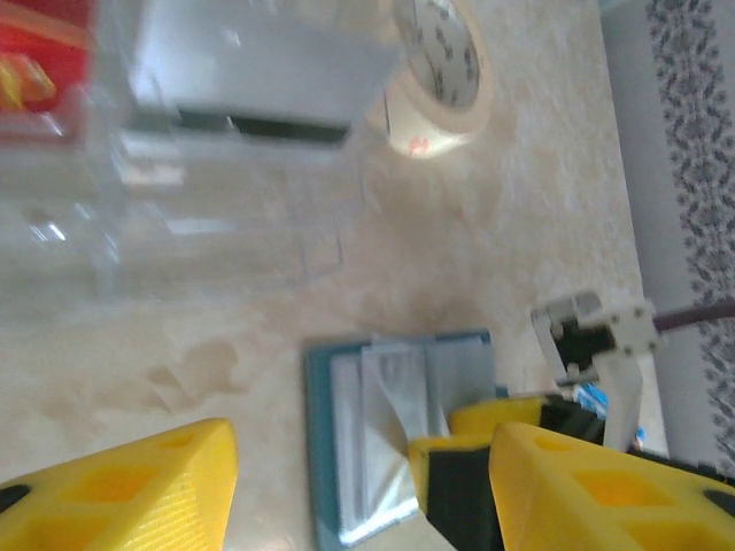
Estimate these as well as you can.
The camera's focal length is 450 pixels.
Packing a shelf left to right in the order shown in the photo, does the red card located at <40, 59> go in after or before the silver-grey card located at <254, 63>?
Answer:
before
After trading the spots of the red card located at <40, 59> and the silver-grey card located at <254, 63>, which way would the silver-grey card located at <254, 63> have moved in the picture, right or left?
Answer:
left
